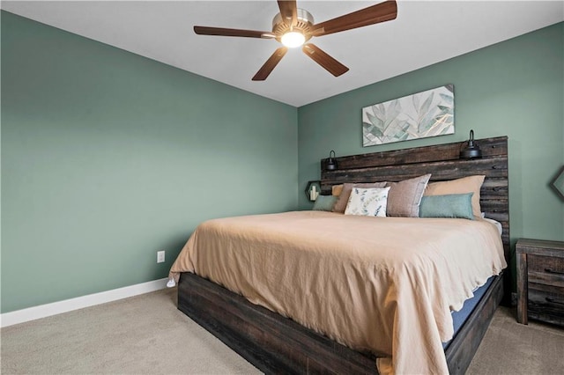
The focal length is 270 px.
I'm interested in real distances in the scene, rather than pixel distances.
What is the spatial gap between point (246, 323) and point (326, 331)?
635 mm

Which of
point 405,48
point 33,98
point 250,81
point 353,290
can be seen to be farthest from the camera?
point 250,81

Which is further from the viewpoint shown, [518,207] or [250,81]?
[250,81]

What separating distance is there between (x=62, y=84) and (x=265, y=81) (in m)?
2.19

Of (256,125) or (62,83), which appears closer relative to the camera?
(62,83)

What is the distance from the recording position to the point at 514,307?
246 cm

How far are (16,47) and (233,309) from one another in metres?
2.79

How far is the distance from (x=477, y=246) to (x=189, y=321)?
2231mm

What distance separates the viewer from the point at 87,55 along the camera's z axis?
2572mm

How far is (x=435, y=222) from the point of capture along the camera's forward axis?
2135 millimetres

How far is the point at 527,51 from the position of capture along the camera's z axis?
2539 mm

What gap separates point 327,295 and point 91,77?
9.57ft

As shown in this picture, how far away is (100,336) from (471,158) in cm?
365

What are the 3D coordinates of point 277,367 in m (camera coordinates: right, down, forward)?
(-0.03, 1.01, 1.49)

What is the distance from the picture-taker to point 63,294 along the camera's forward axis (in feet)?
7.90

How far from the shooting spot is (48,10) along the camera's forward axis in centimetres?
219

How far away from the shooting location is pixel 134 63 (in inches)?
113

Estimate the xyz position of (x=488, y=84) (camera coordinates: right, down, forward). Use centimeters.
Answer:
(213, -107, 275)

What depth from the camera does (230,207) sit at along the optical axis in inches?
145

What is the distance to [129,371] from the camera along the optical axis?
1.58 meters

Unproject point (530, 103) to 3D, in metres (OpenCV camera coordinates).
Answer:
(2.35, -0.79, 2.51)

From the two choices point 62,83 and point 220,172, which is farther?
point 220,172

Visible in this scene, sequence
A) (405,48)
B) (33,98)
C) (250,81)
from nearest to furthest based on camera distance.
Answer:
(33,98) → (405,48) → (250,81)
